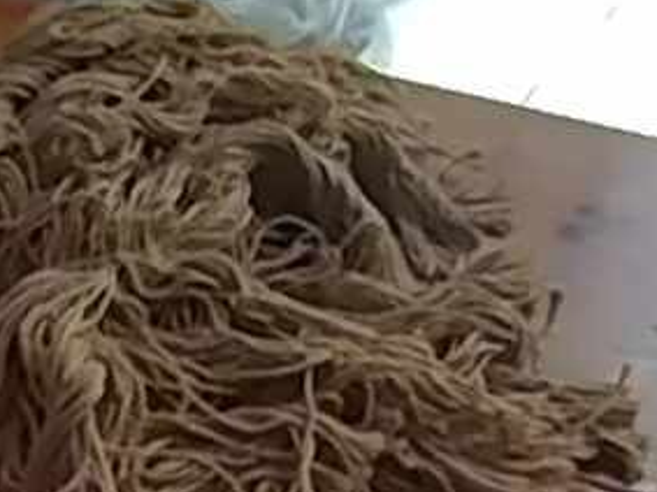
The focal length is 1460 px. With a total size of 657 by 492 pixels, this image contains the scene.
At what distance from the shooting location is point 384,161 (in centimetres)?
60.3

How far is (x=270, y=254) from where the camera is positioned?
0.54 metres

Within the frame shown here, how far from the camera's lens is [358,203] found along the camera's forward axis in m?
0.55

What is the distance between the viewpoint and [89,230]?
1.600 ft

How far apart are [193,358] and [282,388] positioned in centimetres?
3.2

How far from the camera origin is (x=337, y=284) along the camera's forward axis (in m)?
0.54

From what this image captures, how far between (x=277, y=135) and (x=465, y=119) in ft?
0.45

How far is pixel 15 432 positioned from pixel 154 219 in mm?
99

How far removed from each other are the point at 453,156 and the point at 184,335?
0.21m

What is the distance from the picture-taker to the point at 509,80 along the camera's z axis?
2786 millimetres

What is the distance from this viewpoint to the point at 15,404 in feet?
1.46

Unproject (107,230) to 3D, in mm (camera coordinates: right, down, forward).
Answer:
(-73, -5, 489)

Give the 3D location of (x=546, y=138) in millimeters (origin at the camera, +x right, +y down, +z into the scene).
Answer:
(97, -47, 647)

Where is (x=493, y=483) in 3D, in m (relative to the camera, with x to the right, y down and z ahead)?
(0.052, 0.076, 0.456)

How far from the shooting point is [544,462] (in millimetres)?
471

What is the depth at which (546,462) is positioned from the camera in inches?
18.54
